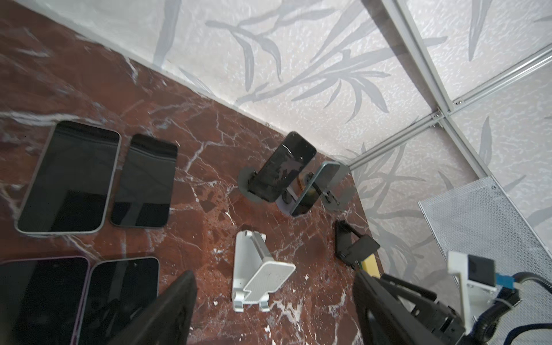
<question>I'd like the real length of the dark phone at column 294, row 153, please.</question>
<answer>~5.7 inches</answer>
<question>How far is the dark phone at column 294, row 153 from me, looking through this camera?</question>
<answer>~14.6 inches</answer>
